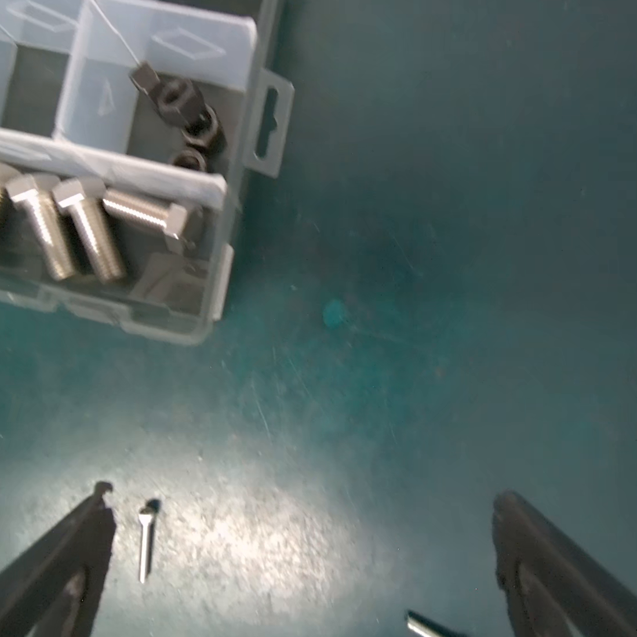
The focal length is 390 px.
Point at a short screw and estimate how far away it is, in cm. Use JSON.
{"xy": [173, 220], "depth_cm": 19.4}
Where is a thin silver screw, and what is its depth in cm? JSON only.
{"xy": [30, 188], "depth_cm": 19.5}
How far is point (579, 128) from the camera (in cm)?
22.5
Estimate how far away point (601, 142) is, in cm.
22.5
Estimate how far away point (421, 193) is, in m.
0.224
